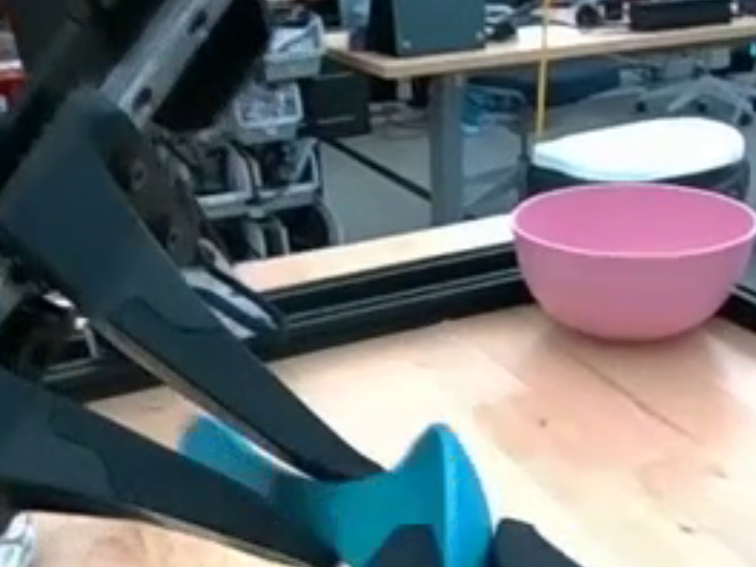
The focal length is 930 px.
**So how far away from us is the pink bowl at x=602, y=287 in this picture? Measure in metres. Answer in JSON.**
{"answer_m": 0.547}

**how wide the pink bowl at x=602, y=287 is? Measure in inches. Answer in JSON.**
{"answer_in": 5.2}

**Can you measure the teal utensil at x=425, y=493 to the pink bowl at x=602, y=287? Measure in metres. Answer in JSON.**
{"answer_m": 0.462}

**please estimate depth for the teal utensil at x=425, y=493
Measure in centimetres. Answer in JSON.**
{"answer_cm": 11.2}

